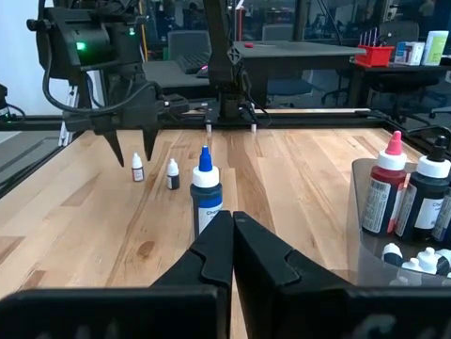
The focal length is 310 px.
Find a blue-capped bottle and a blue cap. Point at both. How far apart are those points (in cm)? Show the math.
Blue-capped bottle: pixel (205, 187), depth: about 31.0 cm
Blue cap: pixel (205, 166), depth: about 31.0 cm
Offset in the image plane: about 2.2 cm
Depth offset = 31.0 - 31.0 = 0.0 cm
Straight-line distance = sqrt(offset in the image plane^2 + depth offset^2) = sqrt(2.2^2 + 0.0^2) = 2.2 cm
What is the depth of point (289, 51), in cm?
110.4
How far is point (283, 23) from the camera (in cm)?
268.5
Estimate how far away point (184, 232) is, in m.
0.380
